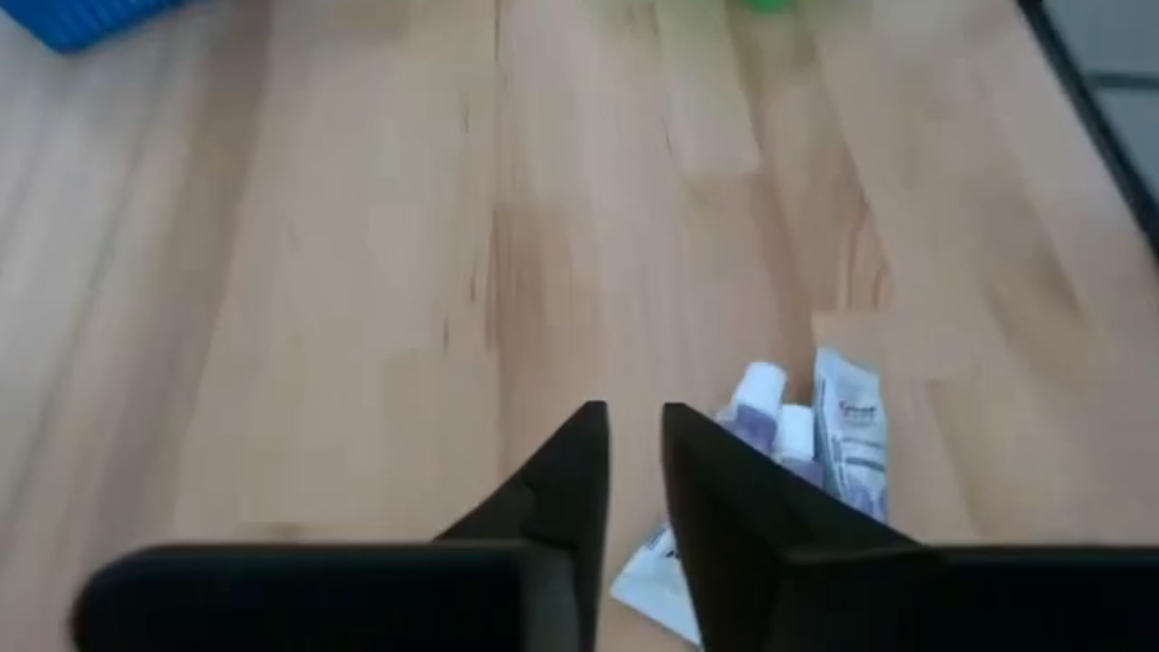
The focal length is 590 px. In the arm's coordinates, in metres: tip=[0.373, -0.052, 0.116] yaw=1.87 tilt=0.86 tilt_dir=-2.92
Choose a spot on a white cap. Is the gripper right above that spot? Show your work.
White cap: at (757, 392)
Spot straight below the gripper: (585, 543)
Offset right in the picture ≈ 0.063 m
Offset up in the picture ≈ 0.051 m
Picture right, in the arm's axes = (cos(yaw), sin(yaw)) = (cos(1.87), sin(1.87)) = (-0.295, 0.956)
Picture up, in the arm's axes = (-sin(yaw), cos(yaw)) = (-0.956, -0.295)
Move = offset right * picture right + offset up * picture up = 0.063 * (-0.295, 0.956) + 0.051 * (-0.956, -0.295) = (-0.067, 0.045) m
Goal = tip + move = (0.373, -0.052) + (-0.067, 0.045) = (0.306, -0.007) m
Distance to move = sqrt((-0.067)^2 + 0.045^2) = 0.081 m
Lined up (within 0.02 m)? 0.081 >= 0.02, so no
